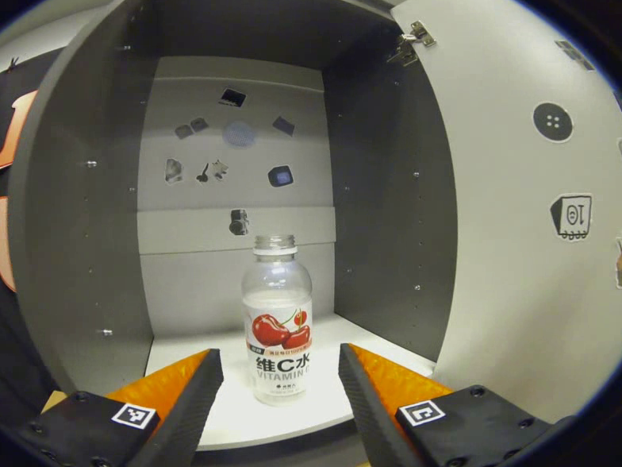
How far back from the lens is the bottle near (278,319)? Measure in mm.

194 millimetres

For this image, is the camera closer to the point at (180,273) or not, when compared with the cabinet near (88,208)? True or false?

False

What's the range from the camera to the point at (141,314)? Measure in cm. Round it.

29 centimetres

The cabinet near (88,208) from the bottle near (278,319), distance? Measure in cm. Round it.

19 centimetres

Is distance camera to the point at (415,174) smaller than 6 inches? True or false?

False

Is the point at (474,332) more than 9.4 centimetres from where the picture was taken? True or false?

True

